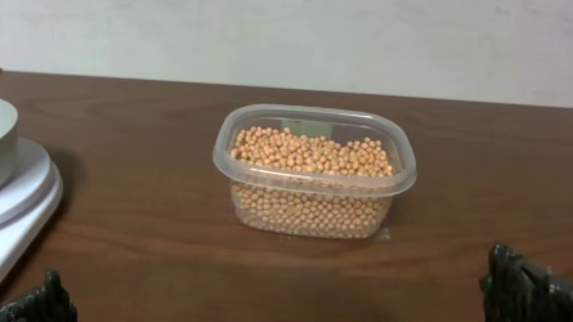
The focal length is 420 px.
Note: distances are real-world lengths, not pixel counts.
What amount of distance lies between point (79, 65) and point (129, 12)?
11.7 centimetres

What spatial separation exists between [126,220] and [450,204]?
0.985 feet

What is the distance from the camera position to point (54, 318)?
0.284 feet

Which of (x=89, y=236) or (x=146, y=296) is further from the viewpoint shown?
(x=89, y=236)

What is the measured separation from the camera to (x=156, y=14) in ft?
1.827

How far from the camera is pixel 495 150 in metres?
0.507

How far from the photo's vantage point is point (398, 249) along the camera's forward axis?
35.1 cm

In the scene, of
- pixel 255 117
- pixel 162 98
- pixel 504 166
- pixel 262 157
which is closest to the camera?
pixel 262 157

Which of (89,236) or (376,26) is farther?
(376,26)

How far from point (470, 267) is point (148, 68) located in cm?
48.5

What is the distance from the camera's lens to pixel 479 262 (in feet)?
1.136

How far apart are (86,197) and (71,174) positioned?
4.4 centimetres

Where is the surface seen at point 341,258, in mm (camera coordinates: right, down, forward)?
(44, 77, 338)

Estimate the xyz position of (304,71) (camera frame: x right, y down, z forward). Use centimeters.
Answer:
(2.5, -12.8, 59.9)

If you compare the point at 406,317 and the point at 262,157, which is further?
the point at 262,157

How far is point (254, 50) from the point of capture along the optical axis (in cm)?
58.3

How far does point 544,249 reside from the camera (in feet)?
1.201

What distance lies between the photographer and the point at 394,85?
609 millimetres

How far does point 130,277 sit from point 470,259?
0.268 meters

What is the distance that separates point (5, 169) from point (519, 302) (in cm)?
35.2

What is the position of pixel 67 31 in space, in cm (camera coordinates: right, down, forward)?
(-30.9, -18.3, 56.9)

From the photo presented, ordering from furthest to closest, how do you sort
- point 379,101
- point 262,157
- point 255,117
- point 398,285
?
point 379,101 > point 255,117 > point 262,157 > point 398,285

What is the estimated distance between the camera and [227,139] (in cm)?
34.3
